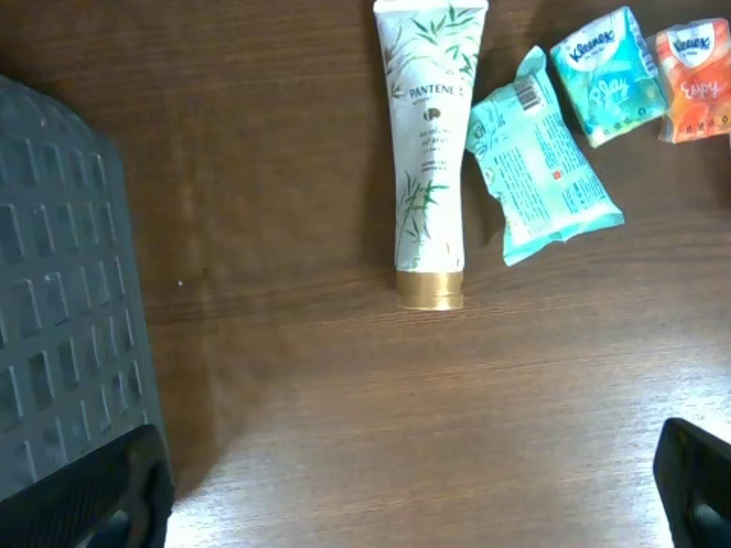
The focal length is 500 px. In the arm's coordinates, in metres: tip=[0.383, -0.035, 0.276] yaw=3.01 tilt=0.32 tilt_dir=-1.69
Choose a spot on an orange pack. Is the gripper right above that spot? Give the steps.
Orange pack: pixel (693, 46)
Spot straight below the gripper: (415, 279)
Gap right in the image ≈ 0.184 m
Gap up in the image ≈ 0.157 m
Image right, in the arm's axes = (cos(yaw), sin(yaw)) = (cos(3.01), sin(3.01)) = (-0.991, 0.131)
Image up, in the arm's axes = (-sin(yaw), cos(yaw)) = (-0.131, -0.991)
Move = gap right × image right + gap up × image up = 0.184 × (-0.991, 0.131) + 0.157 × (-0.131, -0.991) = (-0.203, -0.131) m
Target = tip + move = (0.383, -0.035) + (-0.203, -0.131) = (0.180, -0.166) m
Length of the move = √((-0.203)² + (-0.131)²) = 0.242 m
Lined up (within 0.02 m)? 0.242 ≥ 0.02, so no
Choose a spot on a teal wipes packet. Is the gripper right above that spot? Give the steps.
Teal wipes packet: pixel (544, 184)
Spot straight below the gripper: (415, 279)
Gap right in the image ≈ 0.085 m
Gap up in the image ≈ 0.063 m
Image right, in the arm's axes = (cos(yaw), sin(yaw)) = (cos(3.01), sin(3.01)) = (-0.991, 0.131)
Image up, in the arm's axes = (-sin(yaw), cos(yaw)) = (-0.131, -0.991)
Move = gap right × image right + gap up × image up = 0.085 × (-0.991, 0.131) + 0.063 × (-0.131, -0.991) = (-0.092, -0.051) m
Target = tip + move = (0.383, -0.035) + (-0.092, -0.051) = (0.291, -0.086) m
Length of the move = √((-0.092)² + (-0.051)²) = 0.105 m
Lined up (within 0.02 m)? 0.105 ≥ 0.02, so no
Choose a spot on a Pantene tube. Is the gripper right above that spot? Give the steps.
Pantene tube: pixel (430, 29)
Spot straight below the gripper: (415, 279)
Gap right in the image ≈ 0.008 m
Gap up in the image ≈ 0.165 m
Image right, in the arm's axes = (cos(yaw), sin(yaw)) = (cos(3.01), sin(3.01)) = (-0.991, 0.131)
Image up, in the arm's axes = (-sin(yaw), cos(yaw)) = (-0.131, -0.991)
Move = gap right × image right + gap up × image up = 0.008 × (-0.991, 0.131) + 0.165 × (-0.131, -0.991) = (-0.030, -0.162) m
Target = tip + move = (0.383, -0.035) + (-0.030, -0.162) = (0.353, -0.197) m
Length of the move = √((-0.030)² + (-0.162)²) = 0.165 m
Lined up (within 0.02 m)? 0.165 ≥ 0.02, so no
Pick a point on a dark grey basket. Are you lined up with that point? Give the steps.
Dark grey basket: pixel (40, 366)
Spot straight below the gripper: (415, 279)
Gap right in the image ≈ -0.185 m
Gap up in the image ≈ -0.033 m
Image right, in the arm's axes = (cos(yaw), sin(yaw)) = (cos(3.01), sin(3.01)) = (-0.991, 0.131)
Image up, in the arm's axes = (-sin(yaw), cos(yaw)) = (-0.131, -0.991)
Move = gap right × image right + gap up × image up = -0.185 × (-0.991, 0.131) + (-0.033) × (-0.131, -0.991) = (0.188, 0.008) m
Target = tip + move = (0.383, -0.035) + (0.188, 0.008) = (0.571, -0.027) m
Length of the move = √(0.188² + 0.008²) = 0.188 m
Lined up (within 0.02 m)? 0.188 ≥ 0.02, so no
